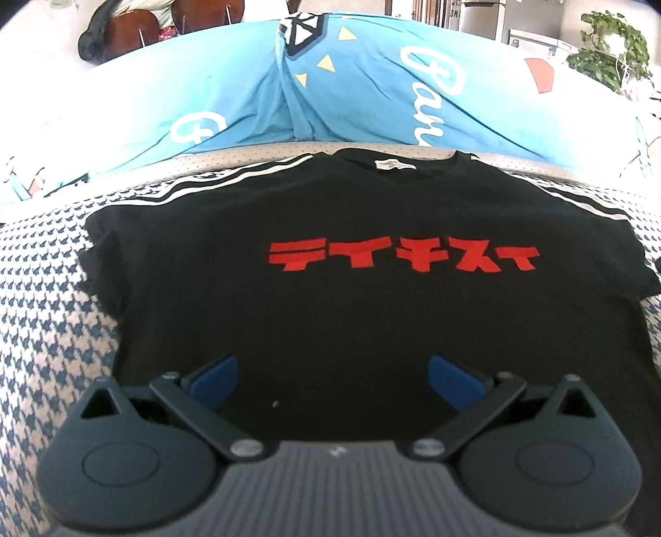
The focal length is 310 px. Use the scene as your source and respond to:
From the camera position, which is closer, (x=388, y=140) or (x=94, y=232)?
(x=94, y=232)

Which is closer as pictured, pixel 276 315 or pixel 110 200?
pixel 276 315

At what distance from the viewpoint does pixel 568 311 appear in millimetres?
188

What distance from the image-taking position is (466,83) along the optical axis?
0.297m

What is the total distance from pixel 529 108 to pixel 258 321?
427mm

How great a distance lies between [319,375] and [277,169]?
0.699 feet

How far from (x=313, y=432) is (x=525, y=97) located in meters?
0.451

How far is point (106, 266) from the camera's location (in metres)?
0.194

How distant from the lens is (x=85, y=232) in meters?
0.254

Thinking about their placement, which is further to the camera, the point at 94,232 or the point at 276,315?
the point at 94,232

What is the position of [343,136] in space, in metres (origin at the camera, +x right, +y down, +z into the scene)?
(0.007, -0.172, 0.329)

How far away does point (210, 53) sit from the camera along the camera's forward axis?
265 millimetres

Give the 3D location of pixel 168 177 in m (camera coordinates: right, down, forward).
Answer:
(-0.202, -0.128, 0.312)

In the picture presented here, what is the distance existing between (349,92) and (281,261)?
229 millimetres

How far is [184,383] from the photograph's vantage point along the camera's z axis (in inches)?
3.63

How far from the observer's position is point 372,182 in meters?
0.264

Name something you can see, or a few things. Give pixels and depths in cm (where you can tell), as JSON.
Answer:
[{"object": "plant", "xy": [611, 45]}, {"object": "black T-shirt", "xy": [372, 322], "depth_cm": 18.4}, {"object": "blue-and-white houndstooth cover", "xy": [49, 313]}]

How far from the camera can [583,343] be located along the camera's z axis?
0.171 metres
